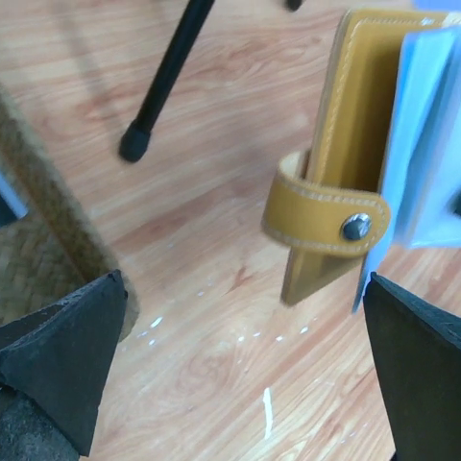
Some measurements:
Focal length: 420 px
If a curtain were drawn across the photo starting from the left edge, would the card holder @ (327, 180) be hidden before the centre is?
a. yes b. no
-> b
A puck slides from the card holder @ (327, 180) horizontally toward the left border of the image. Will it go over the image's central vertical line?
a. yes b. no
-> a
